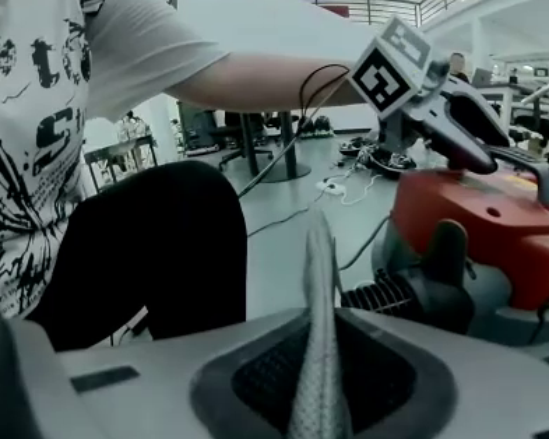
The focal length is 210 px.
(1) distance from camera to the red vacuum cleaner at <502, 220> (cm)? Round it. Say it as you would aloud.
Solution: Ten centimetres
(2) From the camera, how far is the surface at <267, 213> (cm)? Round it. Say it as you would aloud.
Solution: One hundred twenty-five centimetres
(3) Depth estimate for the surface at <478, 41>, please. Answer in cm. Round it. Say it as you would aloud.
Solution: One hundred ninety-five centimetres
(4) What is the depth value of the surface at <320, 44> (cm)? Round it. Say it as you would aloud.
Solution: Three hundred thirteen centimetres
(5) How far does the camera sit from the surface at <250, 213> (cm)? Round it. Say it as you would aloud.
Solution: One hundred thirty centimetres
(6) Measure the red vacuum cleaner at <502, 220> to the surface at <481, 277>, straight line. Answer in cm. Round it. Say it as you would aloud.
Solution: Five centimetres
